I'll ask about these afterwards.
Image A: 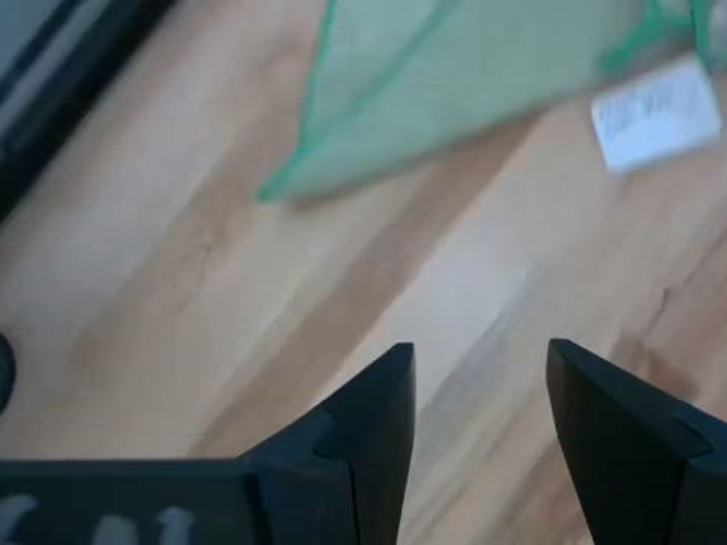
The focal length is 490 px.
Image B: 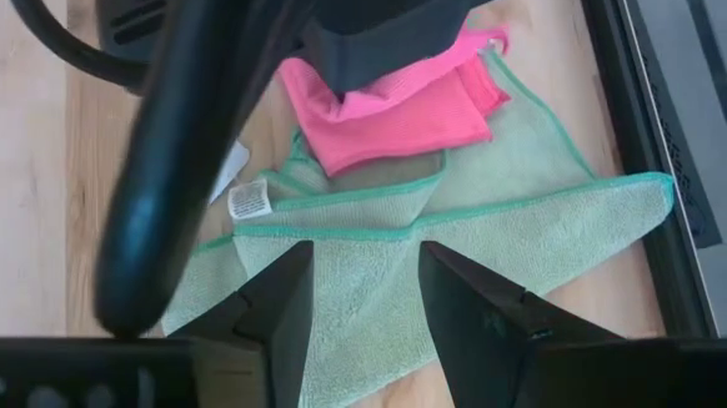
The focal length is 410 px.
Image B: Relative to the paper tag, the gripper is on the right.
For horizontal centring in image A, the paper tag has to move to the left.
